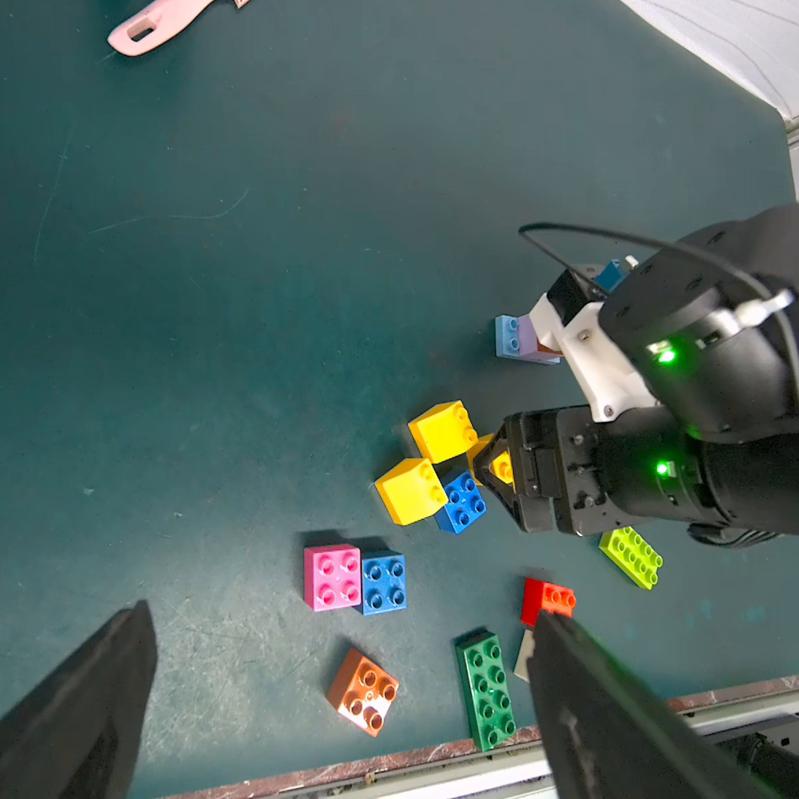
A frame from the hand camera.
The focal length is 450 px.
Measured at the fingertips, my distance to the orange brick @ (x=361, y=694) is 21.6 cm.
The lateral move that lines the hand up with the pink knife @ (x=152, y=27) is 12.1 cm to the left.
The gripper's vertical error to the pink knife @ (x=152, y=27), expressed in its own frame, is 15.1 cm up.
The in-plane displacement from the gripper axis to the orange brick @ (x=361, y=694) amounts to 1.1 cm to the right and 19.0 cm down.
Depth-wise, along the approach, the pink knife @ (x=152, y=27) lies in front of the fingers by 28.8 cm.
